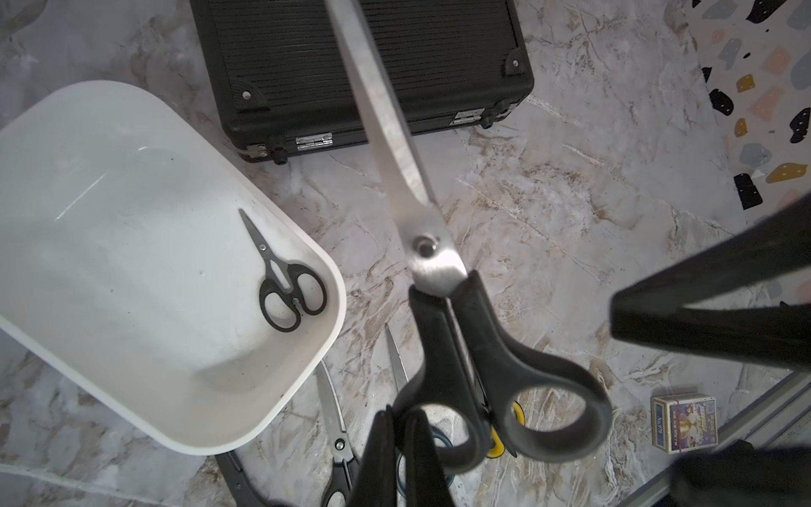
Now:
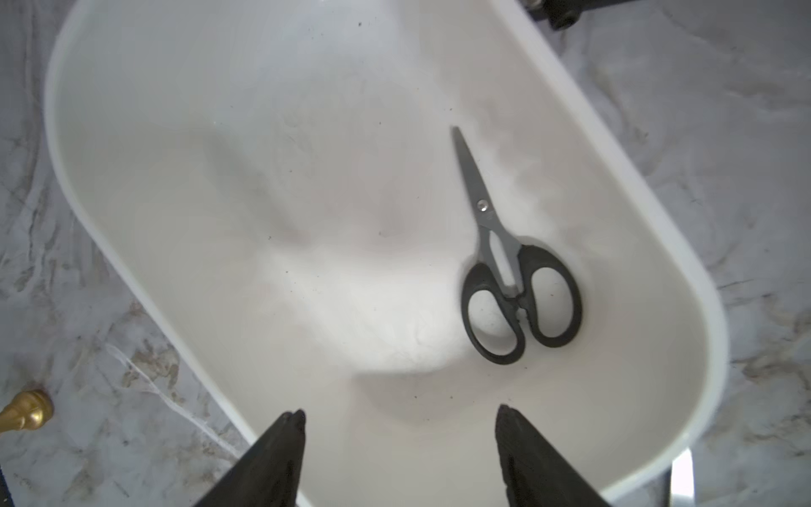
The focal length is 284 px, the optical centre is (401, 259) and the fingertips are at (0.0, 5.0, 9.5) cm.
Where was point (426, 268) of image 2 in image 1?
[235, 288]
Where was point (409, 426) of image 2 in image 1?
[241, 395]
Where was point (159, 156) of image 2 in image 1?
out of view
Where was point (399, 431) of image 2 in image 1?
[234, 400]
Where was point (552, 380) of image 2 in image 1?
[319, 334]
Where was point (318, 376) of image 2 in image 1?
[166, 377]
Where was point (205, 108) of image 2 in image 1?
[43, 209]
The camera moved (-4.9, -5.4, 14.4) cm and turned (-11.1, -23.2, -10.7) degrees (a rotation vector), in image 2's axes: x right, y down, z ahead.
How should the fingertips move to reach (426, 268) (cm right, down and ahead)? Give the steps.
In image 1: (235, 288)
Lens distortion: small
With the camera's turn undone = (235, 288) rotated by (11.1, 23.2, 10.7) degrees = (367, 215)
Parallax in x = 367 - 426 = -59 px
Pixels from centre = 367 - 401 = -34 px
Depth = (focal length × move right - pixels from centre × move ahead) / parallax = (284 × (-4.9) - (-34) × 14.4) / (-59) = (-1391.6 - (-489.6)) / (-59) = -902 / (-59) = 15.3 cm
Right of the camera = (x - centre x) × depth / focal length = (426 - 401) × 15.3 / 284 = 1.3 cm
Down from the camera = (y - centre y) × depth / focal length = (268 - 259) × 15.3 / 284 = 0.5 cm
From the fingertips = (right, down, depth) - fingertips = (1.3, 0.5, 15.3) - (0.0, 5.0, 9.5) = (1.3, -4.5, 5.8) cm
Between the fingers? no
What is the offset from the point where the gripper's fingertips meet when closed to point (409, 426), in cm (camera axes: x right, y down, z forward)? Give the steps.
In image 1: (241, 395)
Lens distortion: small
With the camera's turn undone = (241, 395) rotated by (11.1, 23.2, 10.7) degrees = (362, 303)
Parallax in y = 303 - 426 = -123 px
Pixels from centre = 303 - 259 = 44 px
Depth = (focal length × move down - pixels from centre × move ahead) / parallax = (284 × (-5.4) - 44 × 14.4) / (-123) = (-1533.6 - 633.6) / (-123) = -2167.2 / (-123) = 17.6 cm
Right of the camera ≈ 0.5 cm
Down from the camera ≈ 9.6 cm
From the fingertips = (right, down, depth) - fingertips = (0.5, 9.6, 17.6) - (0.0, 5.0, 9.5) = (0.5, 4.6, 8.1) cm
Between the fingers? no
